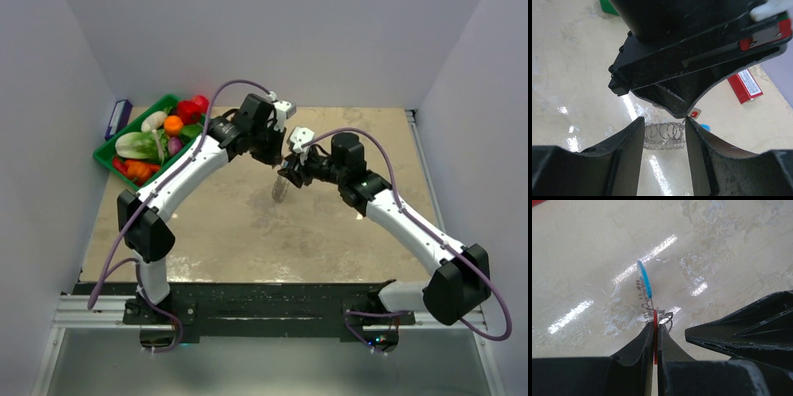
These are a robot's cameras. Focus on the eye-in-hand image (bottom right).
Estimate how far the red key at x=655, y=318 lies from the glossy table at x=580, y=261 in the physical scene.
27.0 cm
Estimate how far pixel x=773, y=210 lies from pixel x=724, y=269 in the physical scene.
21.6 cm
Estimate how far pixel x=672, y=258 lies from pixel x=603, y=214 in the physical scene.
17.6 cm
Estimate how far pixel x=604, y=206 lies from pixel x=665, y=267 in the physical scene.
18.1 cm
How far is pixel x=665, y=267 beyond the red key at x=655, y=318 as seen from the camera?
23.0 cm
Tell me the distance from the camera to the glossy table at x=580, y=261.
33.0 cm
